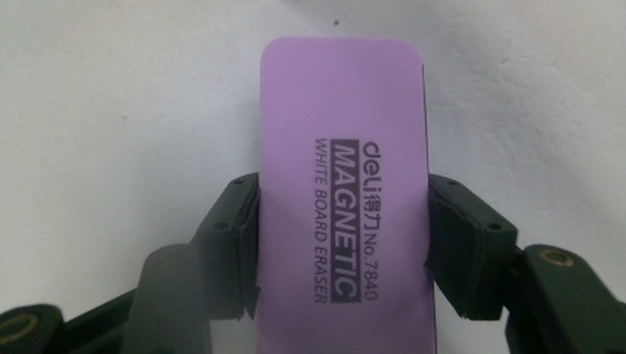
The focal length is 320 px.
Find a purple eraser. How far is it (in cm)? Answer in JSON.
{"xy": [346, 283], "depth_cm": 8.5}
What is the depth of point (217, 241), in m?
0.069
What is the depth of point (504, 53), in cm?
14.3
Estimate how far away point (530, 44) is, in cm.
14.5
